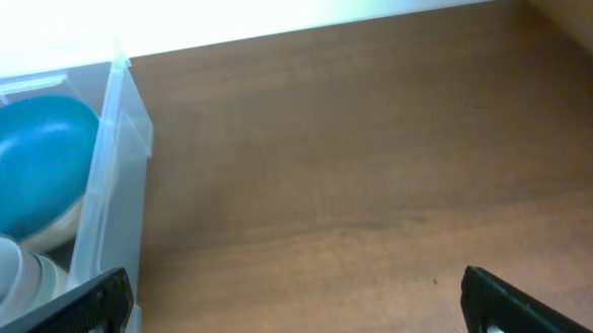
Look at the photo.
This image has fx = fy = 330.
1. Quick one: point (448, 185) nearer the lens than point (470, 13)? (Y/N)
Y
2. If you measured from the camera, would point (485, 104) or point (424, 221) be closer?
point (424, 221)
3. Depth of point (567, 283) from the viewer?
around 33.5 cm
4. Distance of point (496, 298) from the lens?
around 8.0 cm
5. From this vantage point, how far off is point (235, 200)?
around 41.2 cm
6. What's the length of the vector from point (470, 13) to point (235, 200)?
around 56.3 cm
